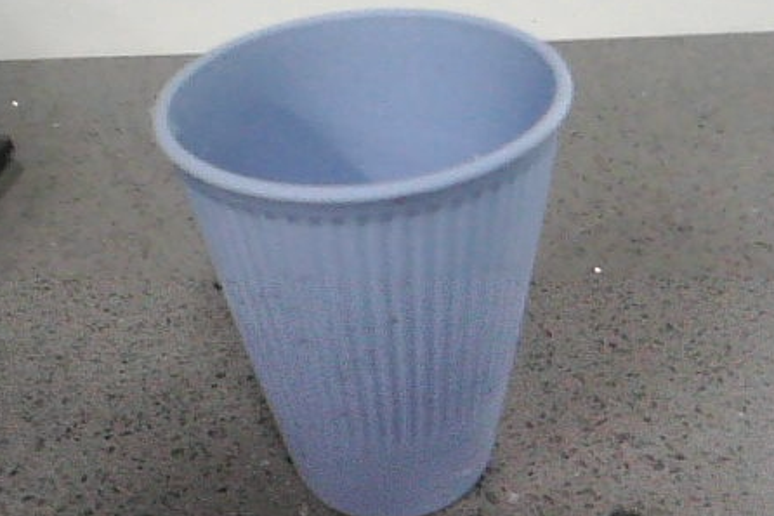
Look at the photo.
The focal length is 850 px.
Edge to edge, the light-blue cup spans 2.7 in.
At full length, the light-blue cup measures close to 4.2 in.
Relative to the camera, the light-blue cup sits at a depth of 8.5 in.
